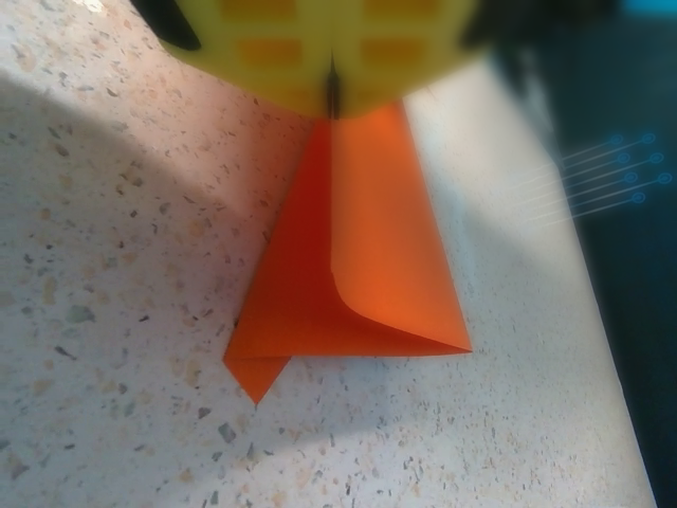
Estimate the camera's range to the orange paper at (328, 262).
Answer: 10.1 centimeters, roughly.
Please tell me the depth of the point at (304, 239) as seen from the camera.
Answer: I'd say 10.8 centimeters.
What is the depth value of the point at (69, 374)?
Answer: The camera is 7.2 centimeters from the point at (69, 374).
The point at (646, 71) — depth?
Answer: Somewhere near 67.9 centimeters.
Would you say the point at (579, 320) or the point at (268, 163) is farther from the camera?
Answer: Probably the point at (579, 320).
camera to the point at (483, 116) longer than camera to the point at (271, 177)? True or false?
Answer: True
